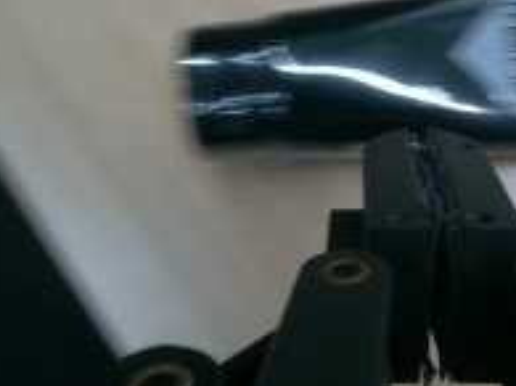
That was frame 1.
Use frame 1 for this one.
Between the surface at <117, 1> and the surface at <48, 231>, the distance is 79mm.
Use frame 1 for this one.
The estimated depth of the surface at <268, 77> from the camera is 154mm.
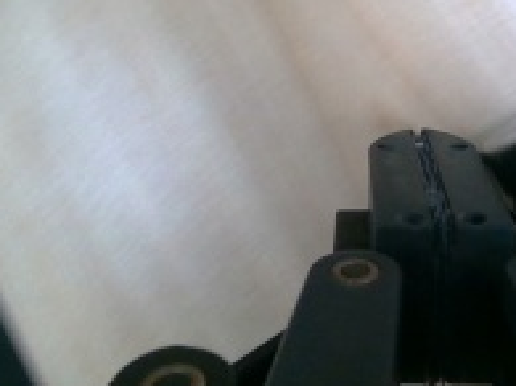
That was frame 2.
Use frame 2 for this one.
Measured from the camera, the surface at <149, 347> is 140mm away.
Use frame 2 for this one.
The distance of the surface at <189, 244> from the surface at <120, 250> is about 17mm.
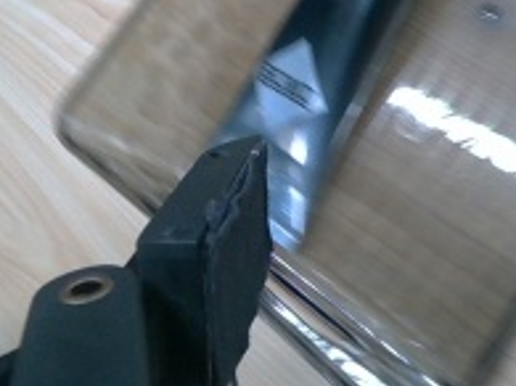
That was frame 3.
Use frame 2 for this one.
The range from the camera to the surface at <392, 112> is 116mm.
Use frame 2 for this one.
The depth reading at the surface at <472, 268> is 73mm.
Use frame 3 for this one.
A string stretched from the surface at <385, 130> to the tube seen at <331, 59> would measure 36mm.
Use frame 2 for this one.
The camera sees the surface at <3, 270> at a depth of 153mm.
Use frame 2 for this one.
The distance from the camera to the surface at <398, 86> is 115mm.
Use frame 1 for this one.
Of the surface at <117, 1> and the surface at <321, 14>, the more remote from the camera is the surface at <117, 1>.
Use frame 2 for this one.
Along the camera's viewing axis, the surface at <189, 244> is 134mm out.
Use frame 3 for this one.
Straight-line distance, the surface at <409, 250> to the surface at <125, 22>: 194mm.
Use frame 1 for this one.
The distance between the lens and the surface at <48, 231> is 198mm.
